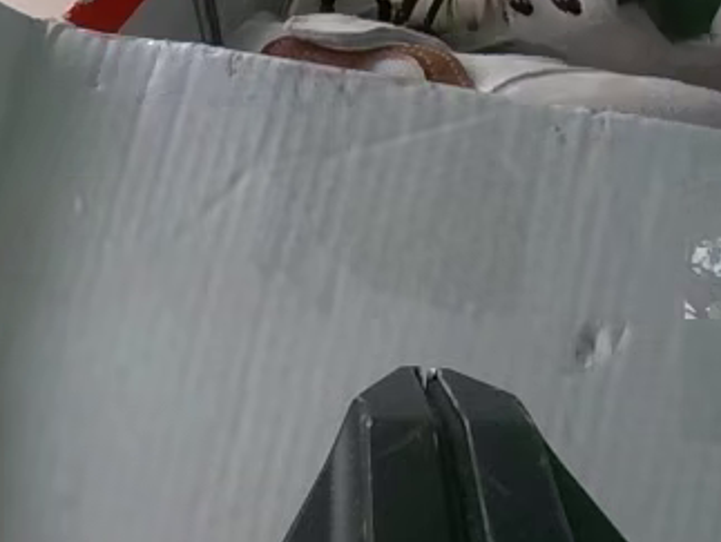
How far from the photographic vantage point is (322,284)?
0.461 feet

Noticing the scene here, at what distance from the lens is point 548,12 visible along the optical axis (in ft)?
0.74

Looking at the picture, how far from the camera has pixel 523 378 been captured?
5.26 inches

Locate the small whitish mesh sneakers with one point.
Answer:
[530,7]

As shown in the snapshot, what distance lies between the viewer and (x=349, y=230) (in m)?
0.14

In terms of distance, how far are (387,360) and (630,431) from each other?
1.51 inches

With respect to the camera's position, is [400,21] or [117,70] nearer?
[117,70]

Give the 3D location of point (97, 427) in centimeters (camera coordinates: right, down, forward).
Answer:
(-4.3, 2.5, 14.1)

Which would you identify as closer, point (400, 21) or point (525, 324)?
point (525, 324)

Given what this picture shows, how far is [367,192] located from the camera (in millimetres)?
143

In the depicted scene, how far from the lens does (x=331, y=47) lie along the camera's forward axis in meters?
0.21

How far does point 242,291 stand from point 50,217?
3.8 cm

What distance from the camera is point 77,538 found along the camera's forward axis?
0.14 m

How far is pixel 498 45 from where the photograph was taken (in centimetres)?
23.0

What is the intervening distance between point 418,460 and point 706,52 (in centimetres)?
18.7

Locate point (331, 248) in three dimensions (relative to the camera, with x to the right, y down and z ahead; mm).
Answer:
(-5, -3, 142)

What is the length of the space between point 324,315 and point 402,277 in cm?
1.4
